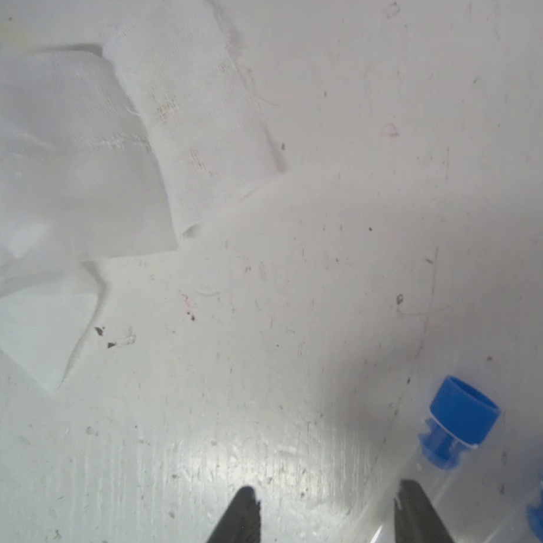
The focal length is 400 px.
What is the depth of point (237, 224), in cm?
12.7
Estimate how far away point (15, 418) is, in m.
0.151
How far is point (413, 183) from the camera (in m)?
0.114
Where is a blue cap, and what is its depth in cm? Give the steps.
Position in the image: (465, 411)
Edge pixels: (449, 432), (477, 390)
Span in the image = sqrt((477 - 449)^2 + (432 - 390)^2) = 50 px
Physical span: about 1.3 cm
Distance = focal length * physical span / span in the image = 400 * 1.3 / 50 = 10.4 cm
